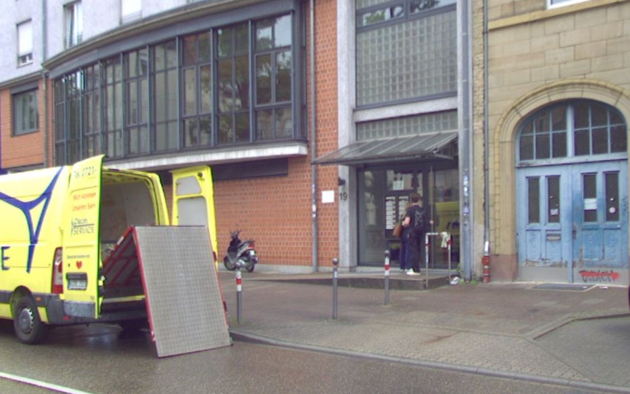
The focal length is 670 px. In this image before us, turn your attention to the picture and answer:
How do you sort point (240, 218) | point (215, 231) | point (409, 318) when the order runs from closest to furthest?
1. point (215, 231)
2. point (409, 318)
3. point (240, 218)

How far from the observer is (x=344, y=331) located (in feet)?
31.9

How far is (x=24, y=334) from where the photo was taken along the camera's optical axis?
366 inches

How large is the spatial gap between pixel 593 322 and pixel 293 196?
9759 millimetres

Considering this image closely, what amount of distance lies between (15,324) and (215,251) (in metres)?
2.99

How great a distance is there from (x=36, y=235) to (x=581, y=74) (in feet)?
34.1

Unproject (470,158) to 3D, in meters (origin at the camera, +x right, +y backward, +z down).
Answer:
(3.41, -14.88, -0.81)

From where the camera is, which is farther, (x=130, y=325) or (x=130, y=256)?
(x=130, y=325)

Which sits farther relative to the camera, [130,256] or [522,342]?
[130,256]

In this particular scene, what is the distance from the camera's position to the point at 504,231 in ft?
47.1

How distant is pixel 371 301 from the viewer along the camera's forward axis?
12.2m

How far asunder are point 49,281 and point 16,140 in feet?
69.5

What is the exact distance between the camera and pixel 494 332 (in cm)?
920

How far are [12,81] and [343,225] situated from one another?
18320mm

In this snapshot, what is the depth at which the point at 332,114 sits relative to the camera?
57.2ft

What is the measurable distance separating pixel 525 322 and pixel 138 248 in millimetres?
5666

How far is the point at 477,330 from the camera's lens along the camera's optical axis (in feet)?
31.0

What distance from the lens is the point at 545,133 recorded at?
46.5ft

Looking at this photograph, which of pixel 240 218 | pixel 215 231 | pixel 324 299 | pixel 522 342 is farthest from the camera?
pixel 240 218

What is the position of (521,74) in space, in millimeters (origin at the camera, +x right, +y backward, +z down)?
(4312, -14222, -2459)

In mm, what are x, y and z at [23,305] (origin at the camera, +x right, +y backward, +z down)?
(-4044, -9291, 1471)

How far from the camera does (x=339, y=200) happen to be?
17189 mm

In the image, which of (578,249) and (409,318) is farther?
(578,249)
